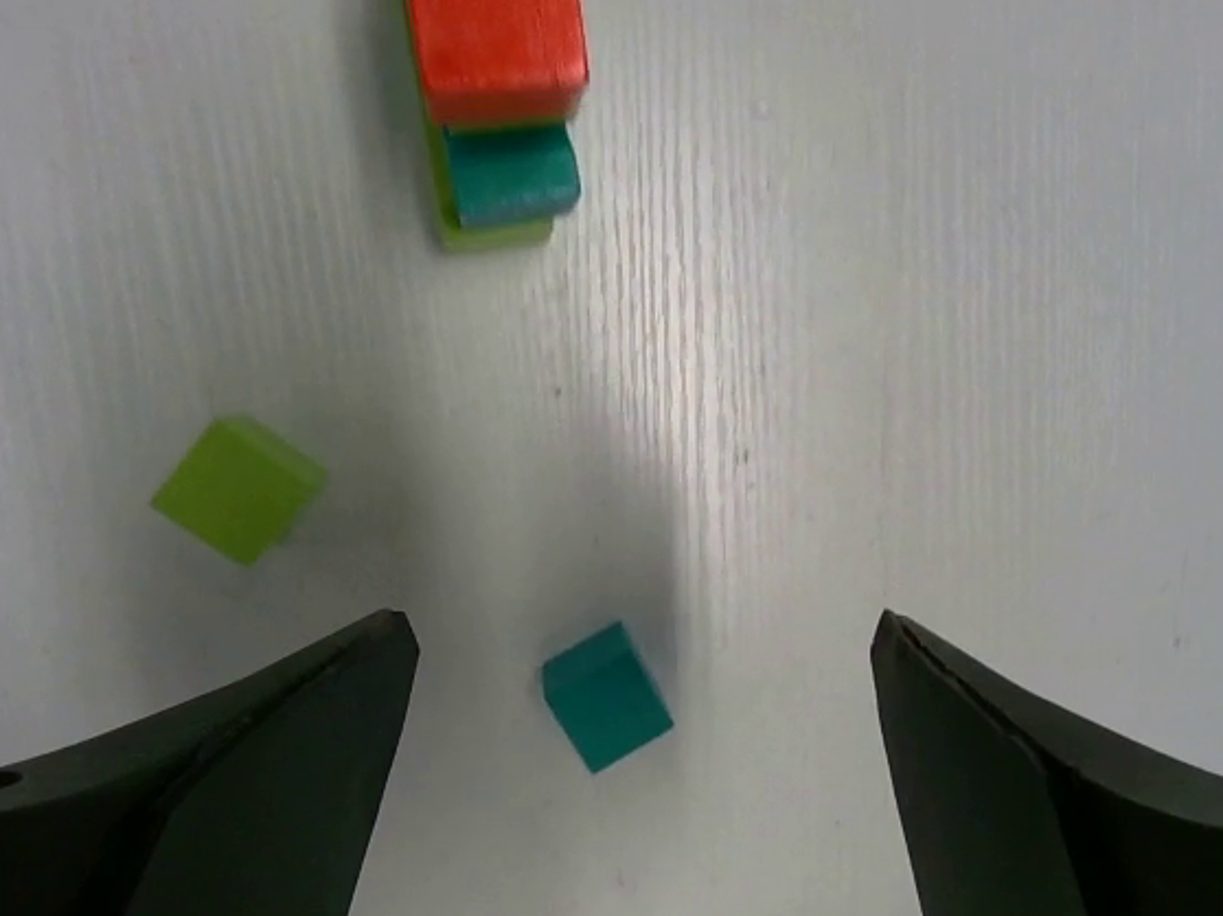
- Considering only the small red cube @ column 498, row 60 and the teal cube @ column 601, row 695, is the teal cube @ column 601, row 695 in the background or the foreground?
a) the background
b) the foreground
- a
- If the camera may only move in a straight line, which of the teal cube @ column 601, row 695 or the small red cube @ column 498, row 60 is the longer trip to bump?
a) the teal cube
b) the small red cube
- a
